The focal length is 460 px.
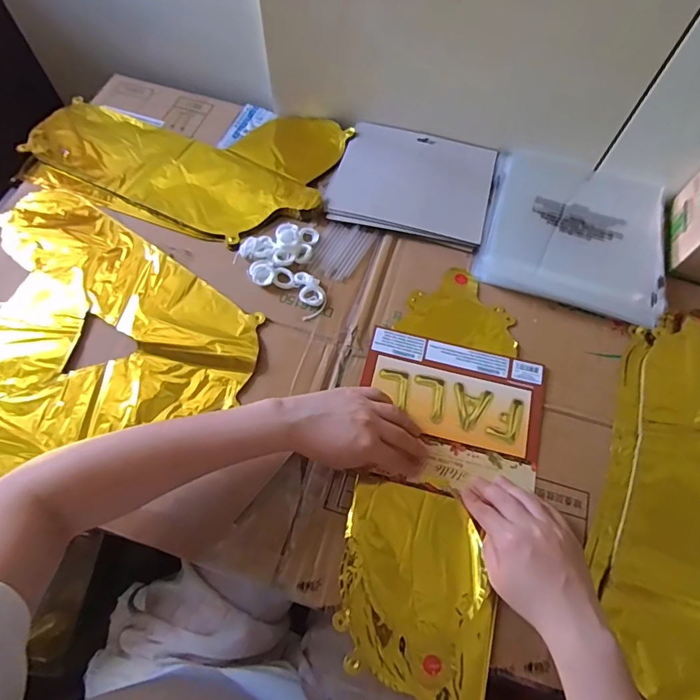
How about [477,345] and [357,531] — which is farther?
[477,345]

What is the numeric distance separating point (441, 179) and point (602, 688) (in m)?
0.579

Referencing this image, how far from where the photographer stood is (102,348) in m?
0.501

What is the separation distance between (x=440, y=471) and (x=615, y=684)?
7.96 inches

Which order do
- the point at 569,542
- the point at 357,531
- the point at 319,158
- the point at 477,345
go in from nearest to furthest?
the point at 569,542
the point at 357,531
the point at 477,345
the point at 319,158

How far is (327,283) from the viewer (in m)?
0.546

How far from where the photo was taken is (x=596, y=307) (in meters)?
0.545

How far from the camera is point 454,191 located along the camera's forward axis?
0.645 m

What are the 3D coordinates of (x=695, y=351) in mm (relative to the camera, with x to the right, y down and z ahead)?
(392, 2, 521)

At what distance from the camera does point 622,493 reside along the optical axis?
454 mm

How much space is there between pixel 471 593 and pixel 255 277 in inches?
15.47

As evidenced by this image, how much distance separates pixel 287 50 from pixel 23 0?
0.656 meters

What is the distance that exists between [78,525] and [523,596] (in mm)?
345

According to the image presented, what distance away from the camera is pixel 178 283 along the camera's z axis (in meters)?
0.530

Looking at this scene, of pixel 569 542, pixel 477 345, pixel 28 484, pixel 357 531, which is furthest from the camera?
pixel 477 345

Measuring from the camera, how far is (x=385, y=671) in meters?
0.392

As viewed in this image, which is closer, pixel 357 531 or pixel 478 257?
pixel 357 531

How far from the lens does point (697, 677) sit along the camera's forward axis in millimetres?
397

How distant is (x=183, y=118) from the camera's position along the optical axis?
26.45 inches

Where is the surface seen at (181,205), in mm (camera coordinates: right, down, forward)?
(-217, -186, 588)

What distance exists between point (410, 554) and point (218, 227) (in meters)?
0.429

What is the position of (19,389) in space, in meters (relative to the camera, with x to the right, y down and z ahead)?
(-0.340, 0.040, 0.472)

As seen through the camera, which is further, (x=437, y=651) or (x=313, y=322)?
(x=313, y=322)
